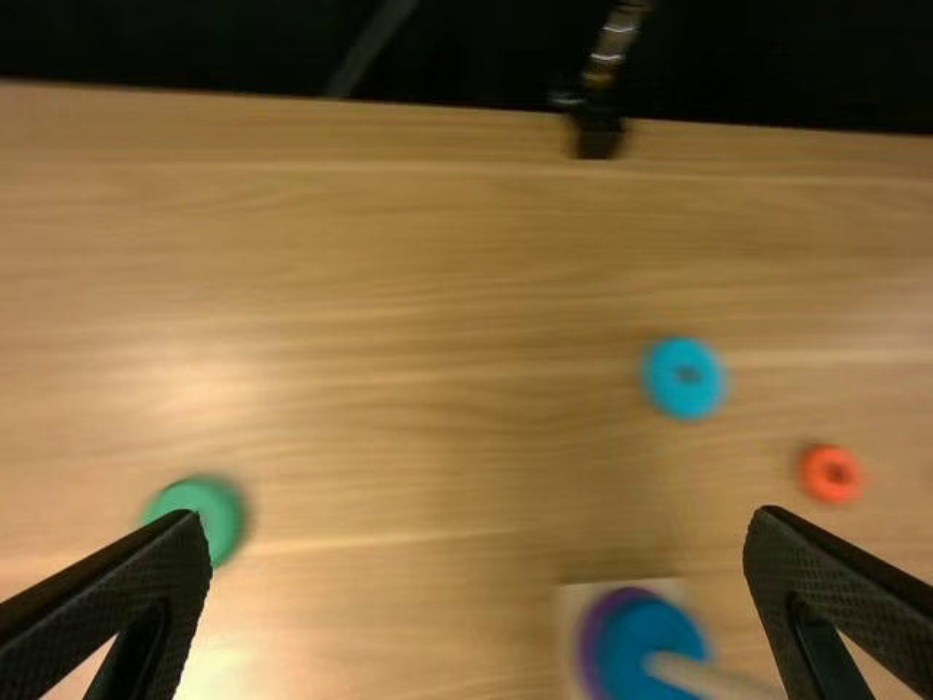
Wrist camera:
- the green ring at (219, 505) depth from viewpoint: 13.4 inches
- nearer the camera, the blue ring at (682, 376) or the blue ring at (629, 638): the blue ring at (629, 638)
